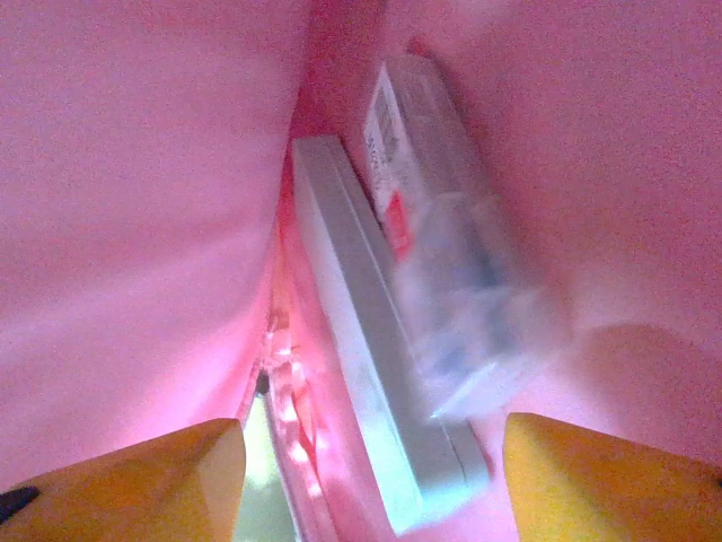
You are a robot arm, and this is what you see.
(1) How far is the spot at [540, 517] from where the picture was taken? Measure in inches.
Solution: 3.0 inches
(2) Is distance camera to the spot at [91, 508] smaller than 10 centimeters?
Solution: Yes
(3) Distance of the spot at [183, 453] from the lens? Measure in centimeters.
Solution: 7.4 centimeters
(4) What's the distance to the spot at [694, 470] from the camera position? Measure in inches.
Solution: 2.6 inches
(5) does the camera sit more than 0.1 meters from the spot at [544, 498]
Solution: No
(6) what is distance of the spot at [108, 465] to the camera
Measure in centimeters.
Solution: 7.1 centimeters
